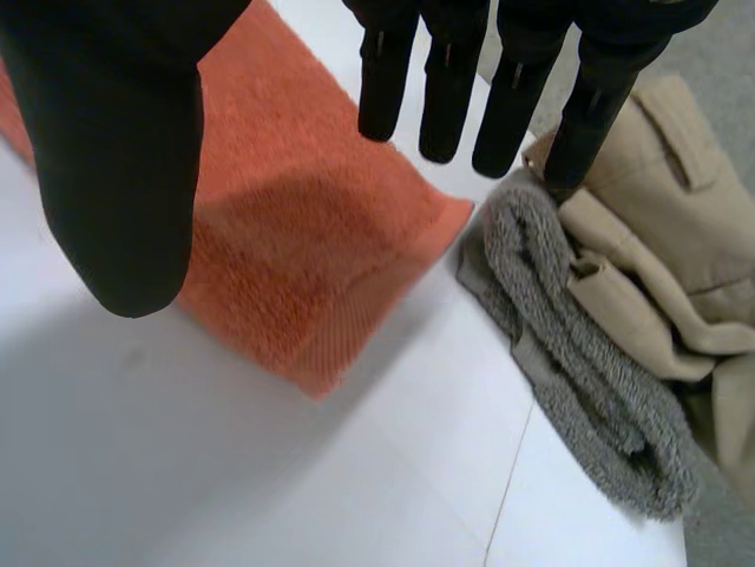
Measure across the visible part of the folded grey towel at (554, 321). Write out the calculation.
Real size ≈ 18.2 cm
Edges: (482, 205), (677, 516)
Apparent size = √((677 − 482)² + (516 − 205)²) = 367 px
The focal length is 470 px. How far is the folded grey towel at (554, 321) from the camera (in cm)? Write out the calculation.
Distance from the camera = focal length × real size / apparent size = 470 × 18.2 / 367 = 23.3 cm
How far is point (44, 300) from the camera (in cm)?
12.7
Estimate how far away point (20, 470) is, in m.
0.105
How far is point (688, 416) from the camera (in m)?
0.243
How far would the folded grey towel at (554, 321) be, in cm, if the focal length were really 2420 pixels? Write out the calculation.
Distance from the camera = focal length × real size / apparent size = 2420 × 18.2 / 367 = 120.0 cm
